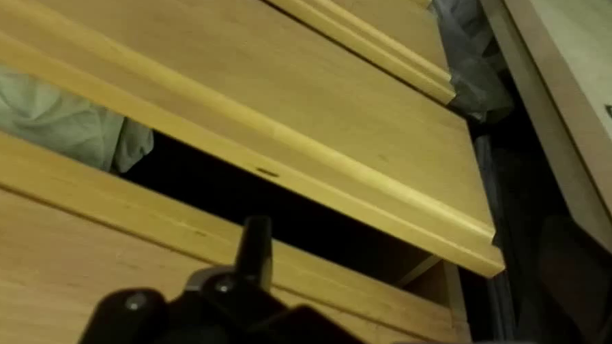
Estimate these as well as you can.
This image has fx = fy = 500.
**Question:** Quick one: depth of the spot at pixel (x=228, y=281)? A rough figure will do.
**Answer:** 11 cm

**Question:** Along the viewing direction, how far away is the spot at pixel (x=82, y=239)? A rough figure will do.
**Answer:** 32 cm

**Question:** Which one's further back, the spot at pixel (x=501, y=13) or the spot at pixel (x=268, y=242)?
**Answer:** the spot at pixel (x=501, y=13)

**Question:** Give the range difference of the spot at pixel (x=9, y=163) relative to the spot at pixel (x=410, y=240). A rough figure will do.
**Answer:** -7 cm

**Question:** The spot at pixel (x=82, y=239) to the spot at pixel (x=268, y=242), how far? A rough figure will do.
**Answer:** 23 cm

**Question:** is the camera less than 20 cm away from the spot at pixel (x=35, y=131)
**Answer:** no

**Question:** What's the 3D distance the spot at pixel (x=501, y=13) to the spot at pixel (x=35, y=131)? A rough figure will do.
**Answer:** 72 cm

